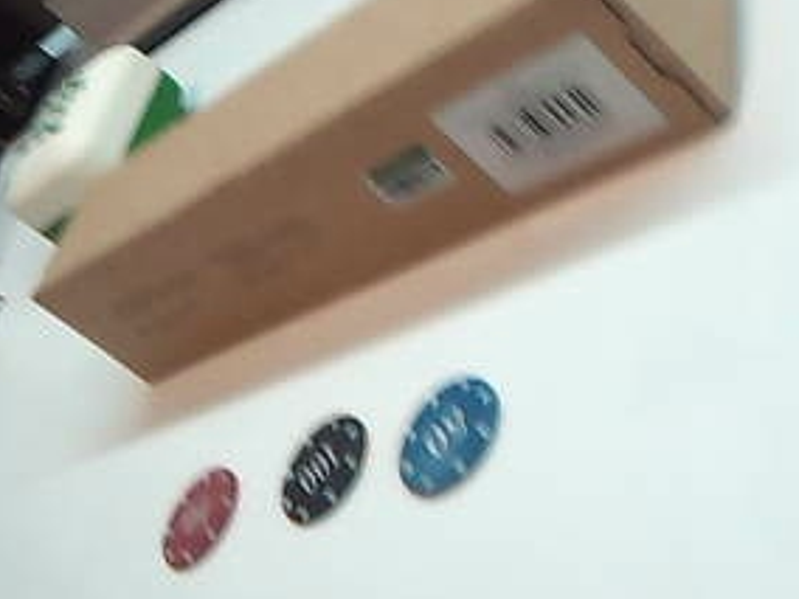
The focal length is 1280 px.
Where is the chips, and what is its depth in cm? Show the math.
Pixel: (327, 468)
Edges: (297, 524), (351, 416)
Span in the image = √((351 − 297)² + (524 − 416)²) = 121 px
Physical span ≈ 3.8 cm
Distance = focal length × physical span ÷ span in the image = 1280 × 3.8 ÷ 121 = 40.2 cm
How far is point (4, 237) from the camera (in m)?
0.886
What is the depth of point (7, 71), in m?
1.045
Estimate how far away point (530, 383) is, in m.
0.361
